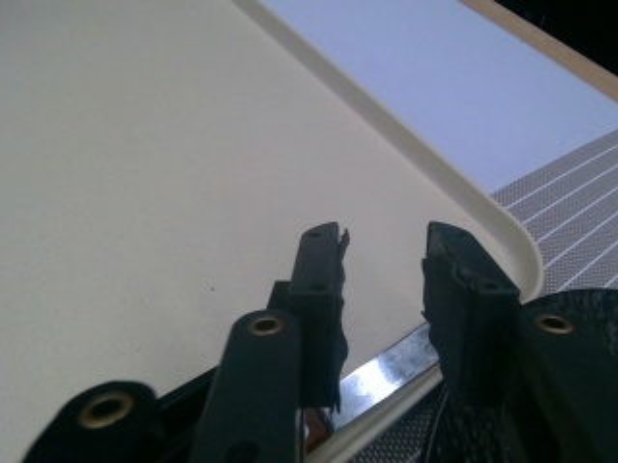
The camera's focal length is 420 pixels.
Input: Need the farther of point (541,159) and the shiny blade at (387,371) from the camera.
A) the shiny blade at (387,371)
B) point (541,159)
Output: B)
Input: What is the depth value of point (445,290)?
A) 0.085 meters
B) 0.166 meters
Output: A)
Input: Camera distance of point (149,427)?
A) 0.094 meters
B) 0.058 meters
C) 0.035 meters
Output: B)
Input: hey which is further back, point (508,164) or point (593,384)
A) point (508,164)
B) point (593,384)
Output: A)
Input: Depth estimate for point (2,440), please.
A) 0.138 meters
B) 0.280 meters
Output: A)
